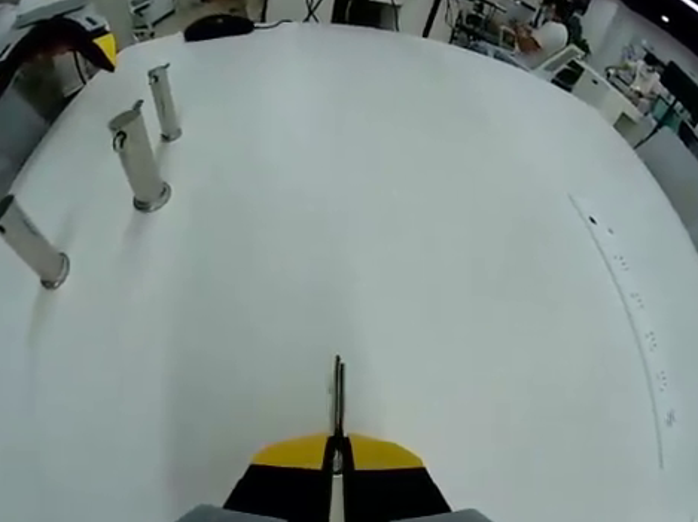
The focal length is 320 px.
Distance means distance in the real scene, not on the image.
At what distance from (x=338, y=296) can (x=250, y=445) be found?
8.4 centimetres

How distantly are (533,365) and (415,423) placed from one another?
0.086 metres

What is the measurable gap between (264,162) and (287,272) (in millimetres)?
92

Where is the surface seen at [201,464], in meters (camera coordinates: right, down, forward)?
(-0.062, 0.086, 0.103)

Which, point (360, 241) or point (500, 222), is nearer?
point (360, 241)

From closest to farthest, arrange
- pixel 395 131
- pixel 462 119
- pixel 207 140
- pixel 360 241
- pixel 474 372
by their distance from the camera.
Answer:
1. pixel 474 372
2. pixel 360 241
3. pixel 207 140
4. pixel 395 131
5. pixel 462 119

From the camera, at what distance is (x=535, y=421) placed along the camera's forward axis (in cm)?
14.0

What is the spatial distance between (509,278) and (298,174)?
0.513 ft

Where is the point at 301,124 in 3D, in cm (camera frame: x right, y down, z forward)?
(-3.7, -11.4, 24.3)

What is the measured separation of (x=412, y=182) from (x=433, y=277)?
80 millimetres

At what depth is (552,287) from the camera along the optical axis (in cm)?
19.7

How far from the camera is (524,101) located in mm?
420

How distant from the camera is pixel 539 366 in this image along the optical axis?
160 millimetres

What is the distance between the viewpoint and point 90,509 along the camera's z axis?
0.073 meters

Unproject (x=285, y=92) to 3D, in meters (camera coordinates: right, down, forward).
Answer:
(-0.058, -0.165, 0.272)

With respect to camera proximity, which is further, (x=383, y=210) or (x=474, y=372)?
(x=383, y=210)

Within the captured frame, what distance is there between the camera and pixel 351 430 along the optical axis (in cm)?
12.5

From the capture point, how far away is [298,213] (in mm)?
187

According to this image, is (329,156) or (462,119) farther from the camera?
(462,119)

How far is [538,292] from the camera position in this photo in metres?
0.191

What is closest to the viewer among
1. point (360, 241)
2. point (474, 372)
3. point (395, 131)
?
point (474, 372)

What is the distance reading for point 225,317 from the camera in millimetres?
143

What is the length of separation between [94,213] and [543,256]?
329 millimetres
